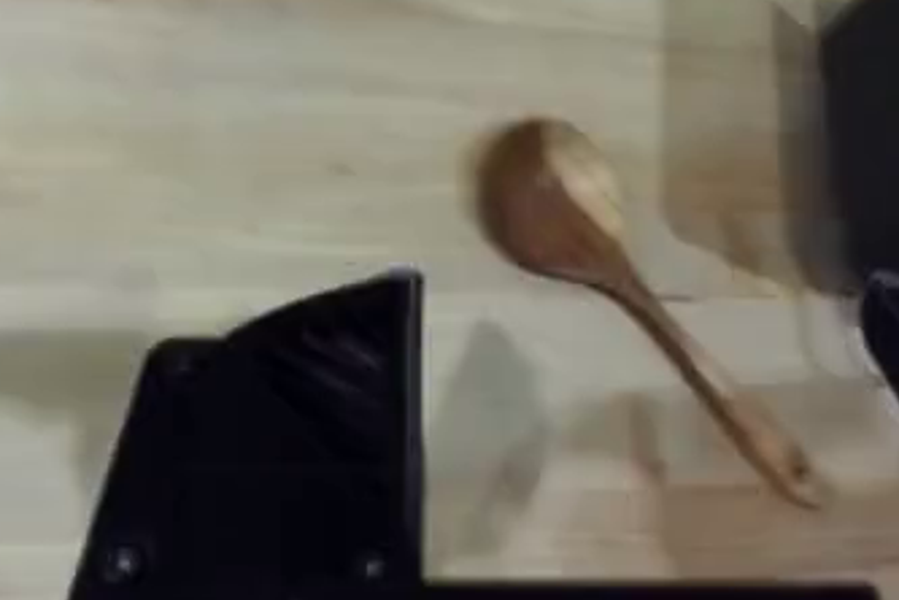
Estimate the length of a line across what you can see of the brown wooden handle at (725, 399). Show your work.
Actual span ≈ 14.8 cm
Edge pixels: (624, 289), (821, 504)
Span in the image = √((821 − 624)² + (504 − 289)²) = 292 px
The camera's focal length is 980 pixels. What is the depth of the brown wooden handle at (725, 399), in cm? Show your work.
Depth = focal length × actual span / span in the image = 980 × 14.8 / 292 = 49.7 cm
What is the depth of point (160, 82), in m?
0.43
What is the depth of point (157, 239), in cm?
41.0
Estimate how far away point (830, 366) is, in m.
0.51
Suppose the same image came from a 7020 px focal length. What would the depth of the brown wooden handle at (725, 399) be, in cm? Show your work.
Depth = focal length × actual span / span in the image = 7020 × 14.8 / 292 = 355.8 cm
